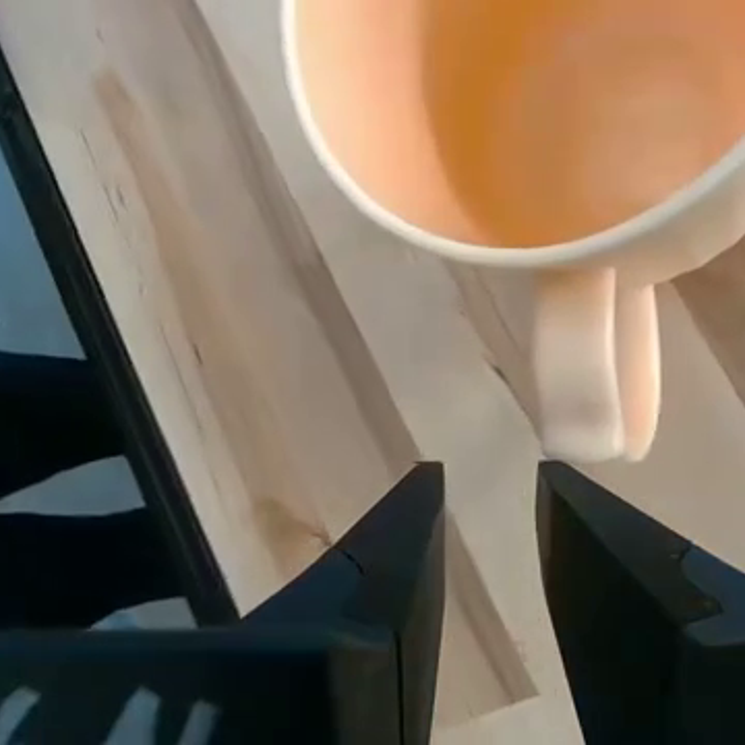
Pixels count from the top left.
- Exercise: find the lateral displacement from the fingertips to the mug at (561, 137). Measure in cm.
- right by 2.4 cm
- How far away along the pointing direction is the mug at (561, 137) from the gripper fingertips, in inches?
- approximately 4.1 in
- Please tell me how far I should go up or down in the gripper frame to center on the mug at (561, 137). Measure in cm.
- up by 5.2 cm
